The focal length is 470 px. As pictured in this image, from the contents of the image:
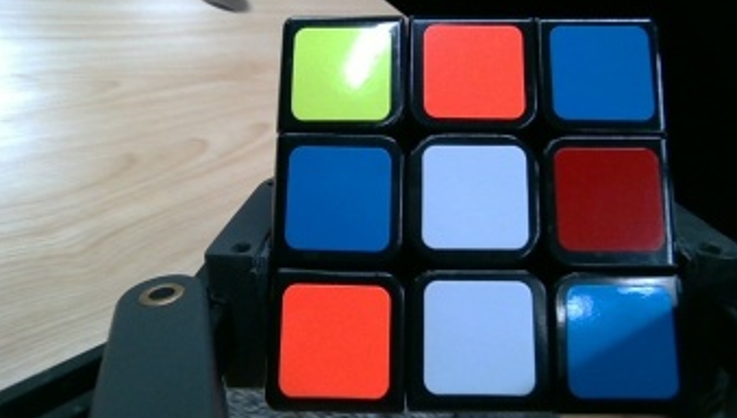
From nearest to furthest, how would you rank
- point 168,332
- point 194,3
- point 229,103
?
point 168,332 → point 229,103 → point 194,3

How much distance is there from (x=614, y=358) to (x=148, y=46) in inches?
13.85

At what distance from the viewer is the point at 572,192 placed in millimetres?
73

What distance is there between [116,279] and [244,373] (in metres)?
0.16

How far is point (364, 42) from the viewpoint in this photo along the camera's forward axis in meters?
0.08

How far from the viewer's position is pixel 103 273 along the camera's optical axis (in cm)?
20.8

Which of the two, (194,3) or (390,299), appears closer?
(390,299)

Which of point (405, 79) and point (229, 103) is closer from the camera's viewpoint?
point (405, 79)

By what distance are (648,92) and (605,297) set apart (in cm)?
3.4

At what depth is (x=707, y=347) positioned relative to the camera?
0.07 metres

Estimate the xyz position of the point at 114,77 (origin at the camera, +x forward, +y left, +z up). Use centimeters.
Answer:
(29.7, 15.5, 8.1)

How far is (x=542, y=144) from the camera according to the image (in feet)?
0.25

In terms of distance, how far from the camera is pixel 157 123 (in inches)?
11.18

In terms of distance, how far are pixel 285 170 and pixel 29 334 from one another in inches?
6.23

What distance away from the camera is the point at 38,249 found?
20.4 cm

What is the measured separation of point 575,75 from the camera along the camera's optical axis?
0.08 metres

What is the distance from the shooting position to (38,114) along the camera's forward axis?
254mm

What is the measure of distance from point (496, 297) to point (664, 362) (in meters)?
0.03

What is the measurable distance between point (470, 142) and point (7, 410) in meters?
0.07

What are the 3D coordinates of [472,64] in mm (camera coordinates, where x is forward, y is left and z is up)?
(78, -18, 25)

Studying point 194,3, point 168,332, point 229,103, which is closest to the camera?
point 168,332

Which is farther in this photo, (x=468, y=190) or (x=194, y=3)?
(x=194, y=3)

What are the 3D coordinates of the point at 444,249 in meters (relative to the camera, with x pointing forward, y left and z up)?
(0.074, -0.012, -0.006)
